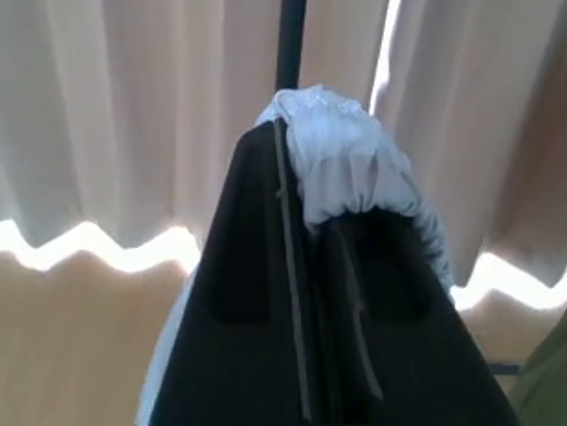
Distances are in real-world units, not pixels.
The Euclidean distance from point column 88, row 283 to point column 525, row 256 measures 823 mm.
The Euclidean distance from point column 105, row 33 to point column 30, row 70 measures 147 mm.
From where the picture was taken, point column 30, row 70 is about 867 mm away.
